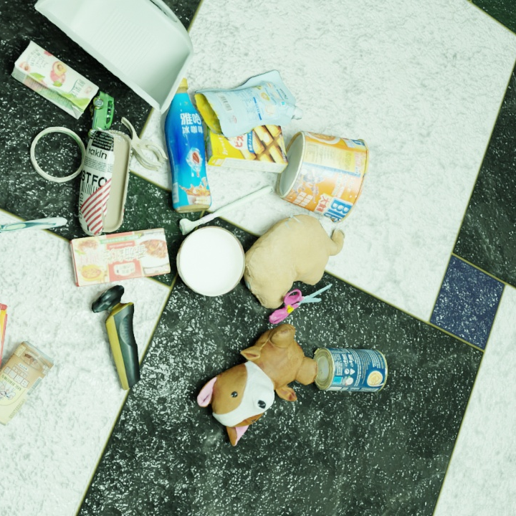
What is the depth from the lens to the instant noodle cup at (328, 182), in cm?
112.8
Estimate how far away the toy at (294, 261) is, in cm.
113.7
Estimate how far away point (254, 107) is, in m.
1.105
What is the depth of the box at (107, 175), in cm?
102.5
